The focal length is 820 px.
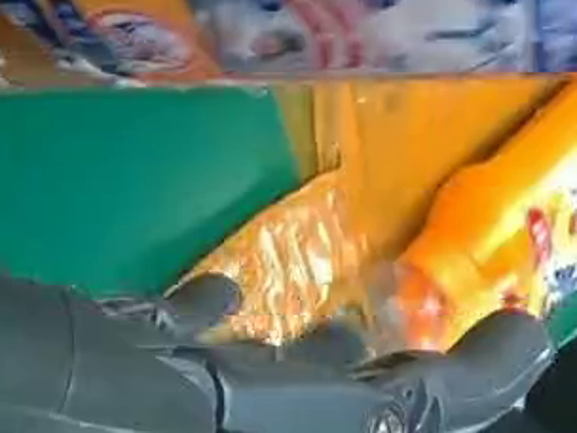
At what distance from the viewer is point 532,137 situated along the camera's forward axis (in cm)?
49.4

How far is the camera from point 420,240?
0.50 meters

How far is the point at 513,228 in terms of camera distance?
0.48m

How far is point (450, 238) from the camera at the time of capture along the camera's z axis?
48.4cm

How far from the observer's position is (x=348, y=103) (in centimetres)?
40.2

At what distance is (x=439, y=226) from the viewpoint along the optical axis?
489mm
